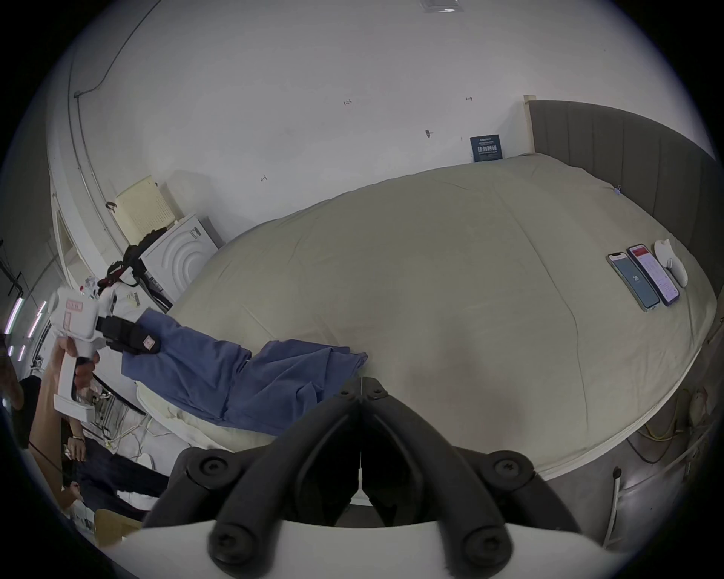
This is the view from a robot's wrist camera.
Point (479, 411) sits nineteen centimetres from the camera.
Point (252, 288) and point (198, 316) are twenty-six centimetres apart.
The camera sees point (252, 288) at a depth of fifty-nine centimetres.
From the lens, point (317, 190) is about one hundred fifteen centimetres away.
Depth comparison of point (198, 316) and point (235, 216): the farther is point (235, 216).
From point (317, 190) to point (479, 411) it is one hundred twenty-six centimetres.
